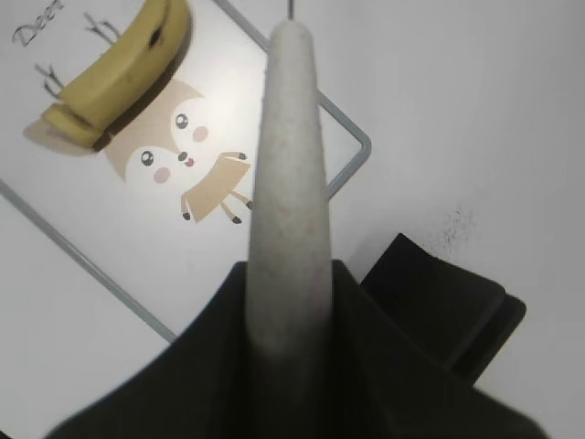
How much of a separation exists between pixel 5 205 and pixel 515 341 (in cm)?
41.8

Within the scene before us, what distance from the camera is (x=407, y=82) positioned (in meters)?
0.356

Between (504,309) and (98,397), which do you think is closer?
(504,309)

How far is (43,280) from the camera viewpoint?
1.168 ft

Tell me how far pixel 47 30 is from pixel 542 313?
447mm

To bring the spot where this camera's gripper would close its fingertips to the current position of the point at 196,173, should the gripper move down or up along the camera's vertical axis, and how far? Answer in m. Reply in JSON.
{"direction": "up", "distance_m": 0.048}

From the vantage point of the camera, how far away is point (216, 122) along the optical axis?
1.145 ft

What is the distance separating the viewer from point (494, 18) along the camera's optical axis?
1.166ft

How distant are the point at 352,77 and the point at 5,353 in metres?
0.352

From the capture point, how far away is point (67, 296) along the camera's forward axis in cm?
35.7

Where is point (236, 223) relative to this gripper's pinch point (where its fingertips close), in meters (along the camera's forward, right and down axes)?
(0.231, -0.044, -0.009)

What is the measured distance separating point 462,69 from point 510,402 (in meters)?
0.272

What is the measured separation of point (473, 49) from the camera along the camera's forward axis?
356 millimetres

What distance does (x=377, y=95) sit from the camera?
0.356 meters

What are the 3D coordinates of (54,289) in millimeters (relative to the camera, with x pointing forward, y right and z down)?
(357, -189, 68)

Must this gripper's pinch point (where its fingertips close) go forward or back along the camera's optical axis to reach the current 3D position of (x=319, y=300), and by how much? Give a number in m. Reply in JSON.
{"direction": "back", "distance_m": 0.037}

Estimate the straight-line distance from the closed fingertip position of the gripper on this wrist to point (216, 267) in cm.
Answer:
24.2

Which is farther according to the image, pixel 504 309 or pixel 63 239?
pixel 63 239

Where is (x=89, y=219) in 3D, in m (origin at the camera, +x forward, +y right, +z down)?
(0.351, -0.160, 0.013)

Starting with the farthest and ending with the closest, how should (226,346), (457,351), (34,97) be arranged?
1. (34,97)
2. (457,351)
3. (226,346)

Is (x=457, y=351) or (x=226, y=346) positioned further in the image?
(x=457, y=351)

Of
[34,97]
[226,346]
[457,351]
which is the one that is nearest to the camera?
[226,346]

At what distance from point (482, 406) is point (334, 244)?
0.301 m

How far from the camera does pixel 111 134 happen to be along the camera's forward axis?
1.141ft

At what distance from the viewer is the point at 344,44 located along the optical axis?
35.3 centimetres

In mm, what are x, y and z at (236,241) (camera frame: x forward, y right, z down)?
(353, -46, 31)

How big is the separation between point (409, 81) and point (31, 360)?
0.372 metres
